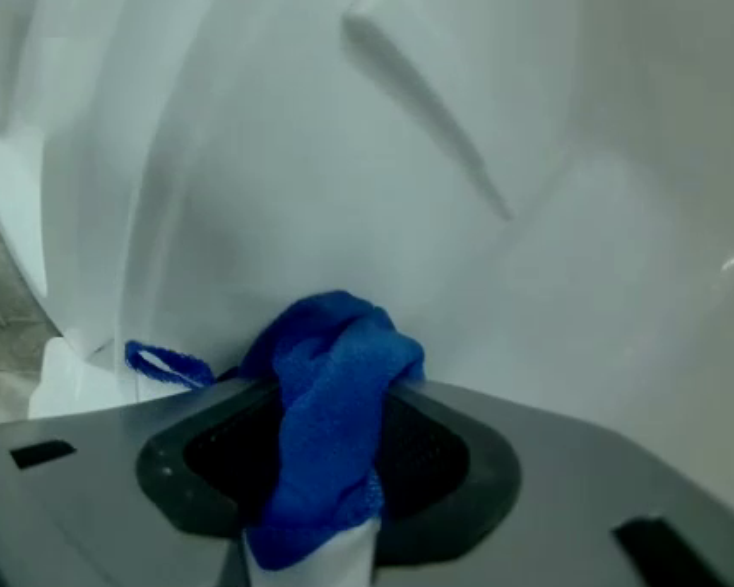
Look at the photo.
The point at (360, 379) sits 87 mm from the camera.
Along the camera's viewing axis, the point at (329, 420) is 83 mm out.
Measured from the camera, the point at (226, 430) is 66 mm away.
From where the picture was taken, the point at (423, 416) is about 77 mm away.
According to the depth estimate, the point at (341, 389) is 84 mm from the camera.
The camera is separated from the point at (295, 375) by 87 mm.
